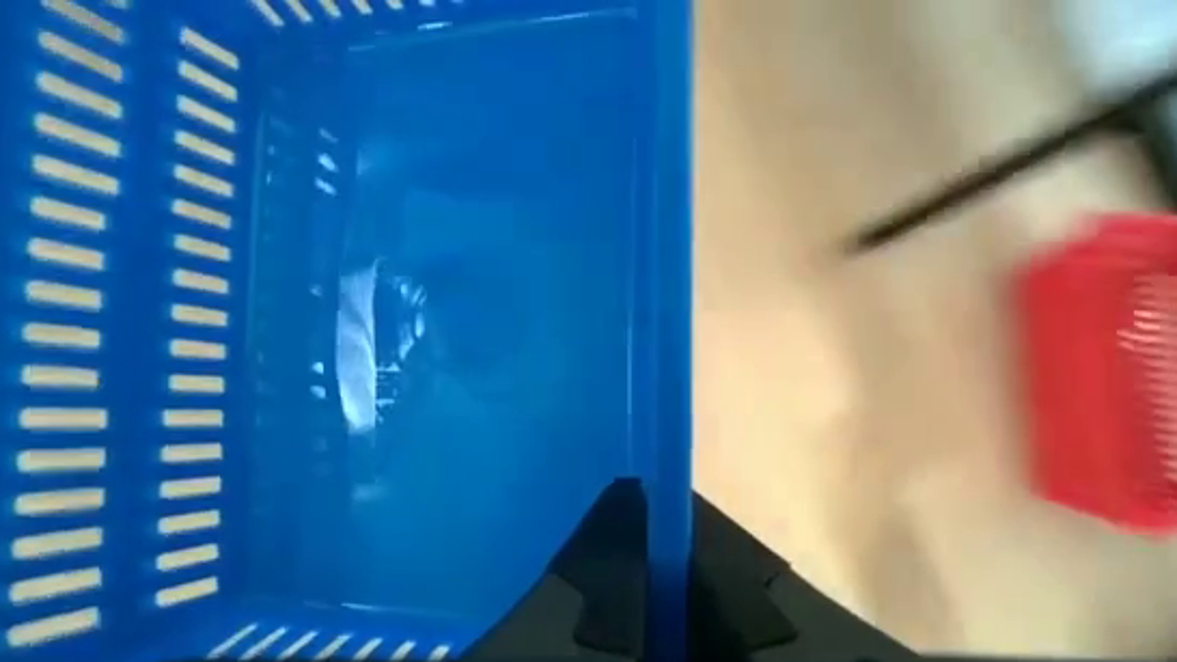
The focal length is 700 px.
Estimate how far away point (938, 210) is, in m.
0.363
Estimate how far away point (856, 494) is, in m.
0.348
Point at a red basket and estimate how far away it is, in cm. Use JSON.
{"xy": [1139, 302], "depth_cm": 39.3}
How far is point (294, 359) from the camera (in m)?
0.175
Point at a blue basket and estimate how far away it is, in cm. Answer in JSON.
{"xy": [307, 279], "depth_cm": 17.6}
